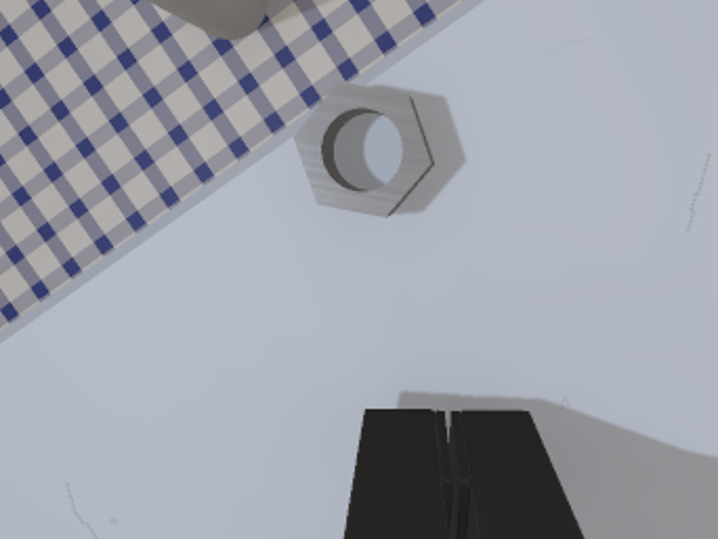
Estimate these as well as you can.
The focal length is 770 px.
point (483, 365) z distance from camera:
11 centimeters
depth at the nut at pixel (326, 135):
10 centimeters
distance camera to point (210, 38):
90 centimeters
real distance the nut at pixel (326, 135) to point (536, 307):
4 centimeters
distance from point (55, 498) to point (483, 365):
7 centimeters
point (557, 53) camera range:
10 centimeters
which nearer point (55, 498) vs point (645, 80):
Point (645, 80)
